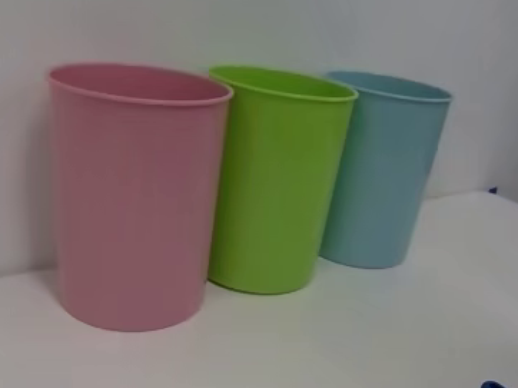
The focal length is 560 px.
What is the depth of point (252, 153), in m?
0.54
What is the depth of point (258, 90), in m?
0.51
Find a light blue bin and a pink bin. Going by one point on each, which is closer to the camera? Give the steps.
Light blue bin: pixel (392, 138), depth ≈ 61.5 cm
Pink bin: pixel (135, 176), depth ≈ 44.4 cm
Compare the depths: 44.4 < 61.5
Closer: pink bin
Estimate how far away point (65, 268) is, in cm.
50.7
